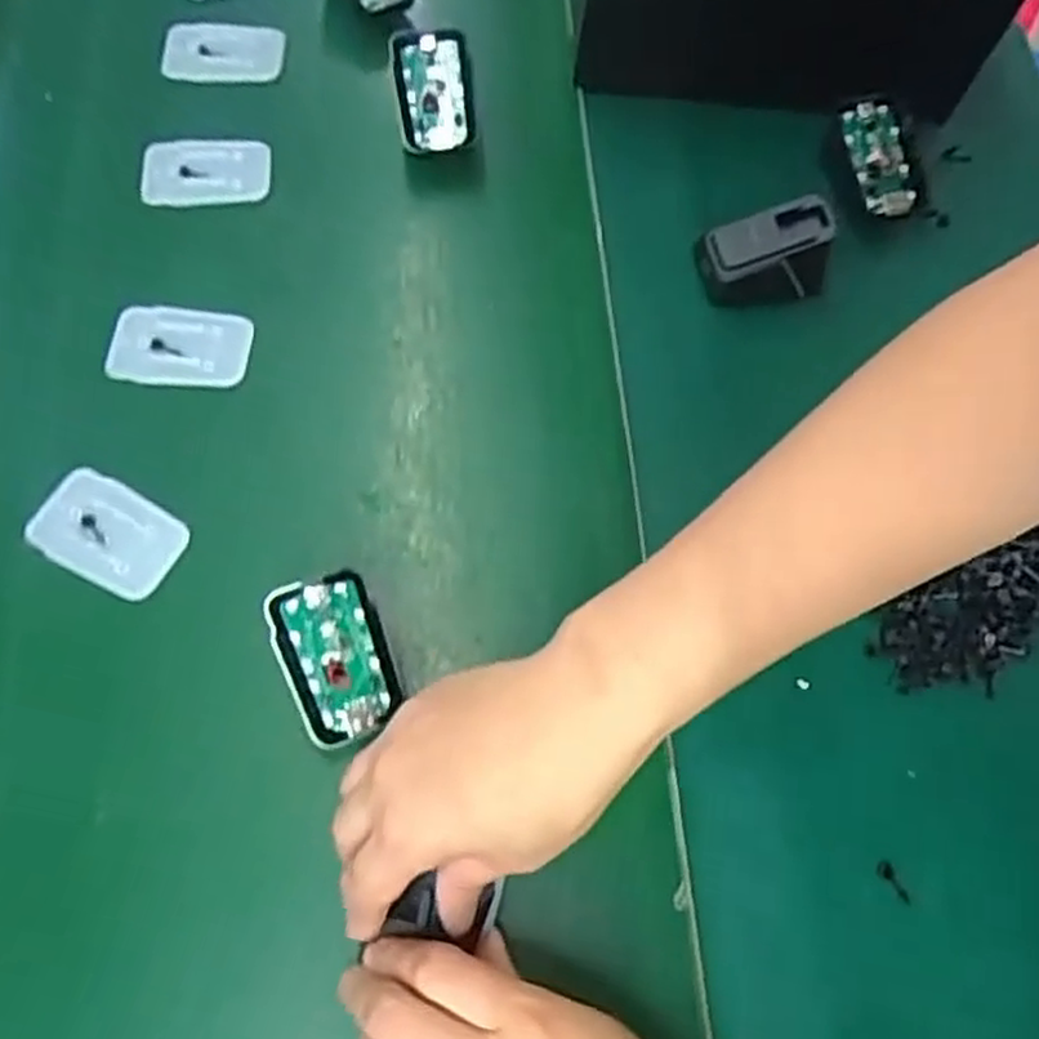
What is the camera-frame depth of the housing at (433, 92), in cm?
50.8
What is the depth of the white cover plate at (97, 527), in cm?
43.1
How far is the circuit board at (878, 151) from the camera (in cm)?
50.9
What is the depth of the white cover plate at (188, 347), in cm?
46.9
